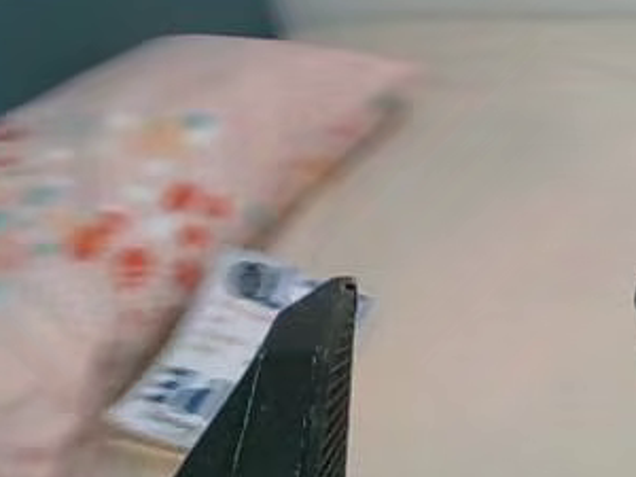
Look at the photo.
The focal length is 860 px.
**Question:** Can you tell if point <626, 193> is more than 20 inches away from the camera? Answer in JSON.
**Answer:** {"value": true}

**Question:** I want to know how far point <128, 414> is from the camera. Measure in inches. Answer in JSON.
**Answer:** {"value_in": 27.1}

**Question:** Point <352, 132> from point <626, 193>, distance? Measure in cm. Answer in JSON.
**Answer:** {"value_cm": 30.9}

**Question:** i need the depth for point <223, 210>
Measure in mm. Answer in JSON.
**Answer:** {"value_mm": 816}

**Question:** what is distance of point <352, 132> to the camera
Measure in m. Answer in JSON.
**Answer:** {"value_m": 0.947}

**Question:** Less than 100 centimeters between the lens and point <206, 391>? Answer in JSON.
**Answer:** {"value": true}

